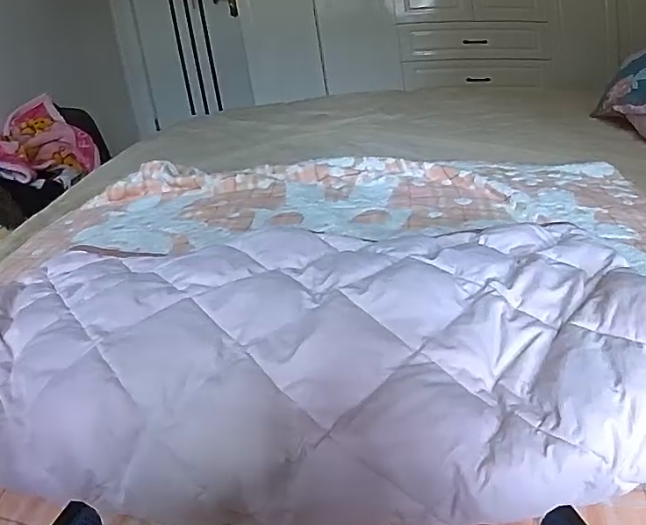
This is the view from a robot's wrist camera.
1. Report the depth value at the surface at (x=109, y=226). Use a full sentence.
The distance from the camera to the surface at (x=109, y=226) is 856 millimetres.
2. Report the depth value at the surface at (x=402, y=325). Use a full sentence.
The distance from the camera to the surface at (x=402, y=325) is 317 millimetres.
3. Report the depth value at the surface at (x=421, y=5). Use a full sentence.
The distance from the camera to the surface at (x=421, y=5) is 2557 millimetres.
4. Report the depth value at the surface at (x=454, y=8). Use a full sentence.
The distance from the camera to the surface at (x=454, y=8) is 2539 millimetres.
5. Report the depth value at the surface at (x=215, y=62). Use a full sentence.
The distance from the camera to the surface at (x=215, y=62) is 3307 millimetres.
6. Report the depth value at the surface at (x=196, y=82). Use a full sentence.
The distance from the camera to the surface at (x=196, y=82) is 3415 millimetres.
